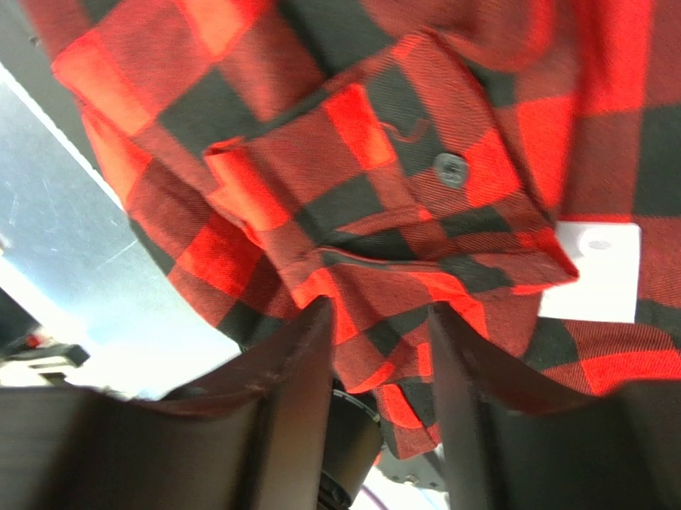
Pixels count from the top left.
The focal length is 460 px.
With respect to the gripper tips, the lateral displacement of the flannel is 10 millimeters left.
